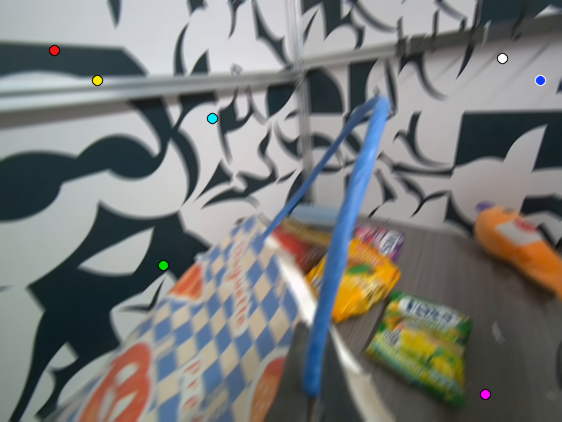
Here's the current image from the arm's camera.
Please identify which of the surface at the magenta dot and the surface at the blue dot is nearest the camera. The surface at the magenta dot.
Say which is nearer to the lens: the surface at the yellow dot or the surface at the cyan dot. The surface at the yellow dot.
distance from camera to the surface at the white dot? 45 cm.
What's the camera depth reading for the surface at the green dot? 53 cm.
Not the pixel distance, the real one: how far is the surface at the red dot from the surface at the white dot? 81 cm.
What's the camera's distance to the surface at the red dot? 36 cm.
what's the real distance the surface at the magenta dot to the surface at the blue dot 58 cm.
